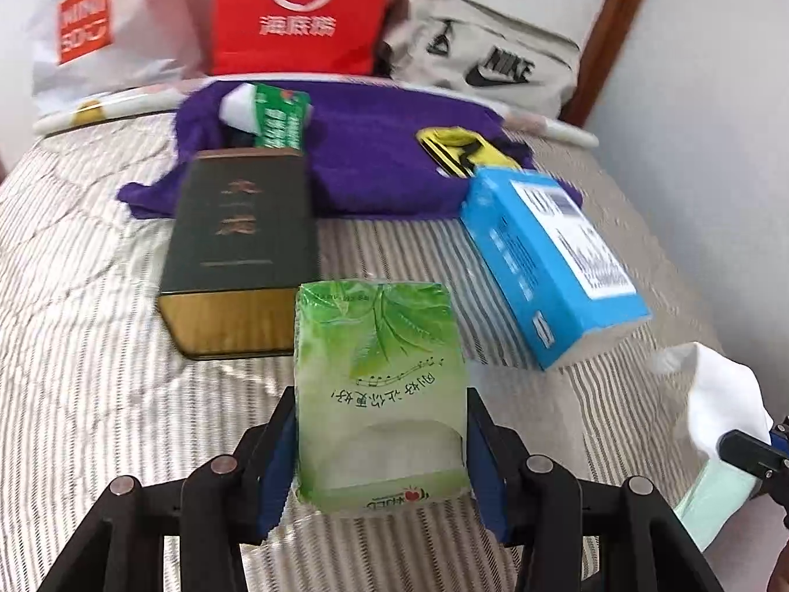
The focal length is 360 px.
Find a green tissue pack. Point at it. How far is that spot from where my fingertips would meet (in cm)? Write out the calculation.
Where the fingertips would meet: at (379, 398), depth ≈ 13.1 cm
Green tissue pack: at (381, 401), depth ≈ 10.4 cm
Forward = object depth − fingertip depth = 10.4 − 13.1 = -2.7 cm
Right of the fingertips ≈ 0.1 cm
Down from the fingertips ≈ -0.6 cm
Total distance = √(forward² + right² + down²) = √((-2.7)² + 0.1² + (-0.6)²) = 2.8 cm
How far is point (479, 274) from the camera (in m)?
0.27
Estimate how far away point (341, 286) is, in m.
0.12
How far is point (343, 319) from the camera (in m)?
0.12
